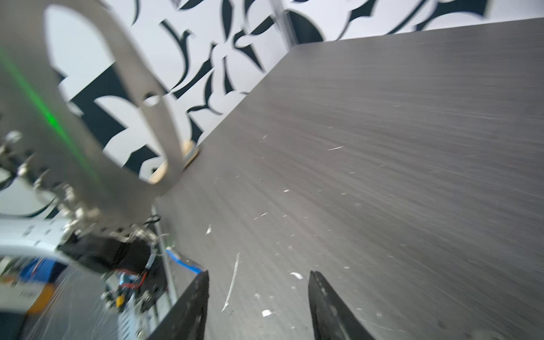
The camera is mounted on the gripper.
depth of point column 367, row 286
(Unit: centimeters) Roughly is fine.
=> Roughly 22 cm from the viewpoint.
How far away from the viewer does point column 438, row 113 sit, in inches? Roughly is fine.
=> I'd say 11 in.
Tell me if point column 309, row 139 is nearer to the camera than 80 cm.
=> yes
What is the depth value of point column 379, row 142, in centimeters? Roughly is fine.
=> Somewhere near 31 cm.
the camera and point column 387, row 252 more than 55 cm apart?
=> no
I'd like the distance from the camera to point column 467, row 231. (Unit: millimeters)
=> Approximately 202 mm.
